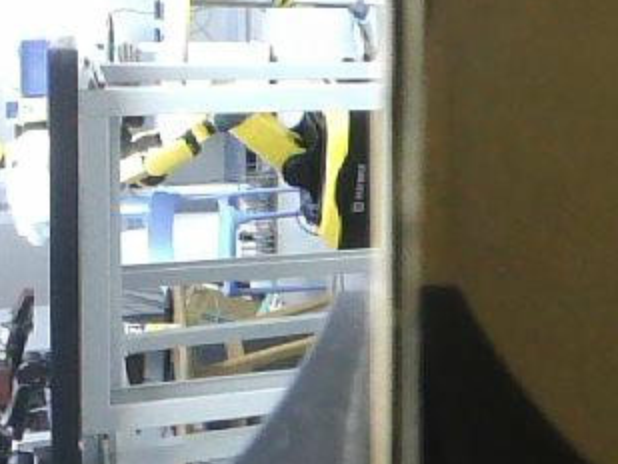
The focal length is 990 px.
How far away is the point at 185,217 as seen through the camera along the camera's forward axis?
4.112 m

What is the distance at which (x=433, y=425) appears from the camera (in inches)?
3.55

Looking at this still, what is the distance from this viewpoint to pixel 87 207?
1.364 meters

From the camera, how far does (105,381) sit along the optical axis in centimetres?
143.2

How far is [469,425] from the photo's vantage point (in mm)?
87

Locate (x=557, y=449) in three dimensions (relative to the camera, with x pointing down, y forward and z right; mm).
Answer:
(18, 83, 20)

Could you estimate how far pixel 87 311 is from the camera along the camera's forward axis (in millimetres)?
1405

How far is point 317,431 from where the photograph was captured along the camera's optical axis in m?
0.088

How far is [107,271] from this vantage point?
4.579 feet

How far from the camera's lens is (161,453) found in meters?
1.525
